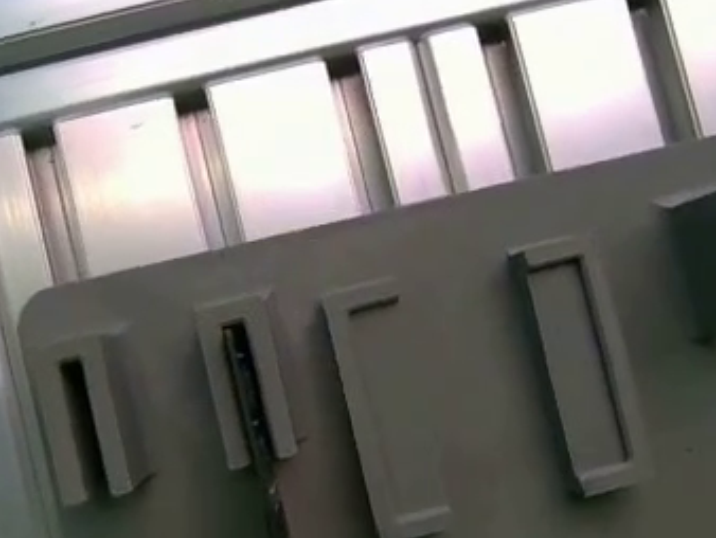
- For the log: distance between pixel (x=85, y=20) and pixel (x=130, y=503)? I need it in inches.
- approx. 4.8 in
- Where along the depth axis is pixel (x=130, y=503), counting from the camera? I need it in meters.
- approx. 0.195 m
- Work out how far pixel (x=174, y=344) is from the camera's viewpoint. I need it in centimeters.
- approx. 19.9 cm
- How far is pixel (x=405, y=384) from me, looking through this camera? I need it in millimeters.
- approx. 197 mm
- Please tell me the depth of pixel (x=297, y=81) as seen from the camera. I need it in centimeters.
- approx. 21.5 cm
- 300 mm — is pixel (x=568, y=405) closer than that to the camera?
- yes
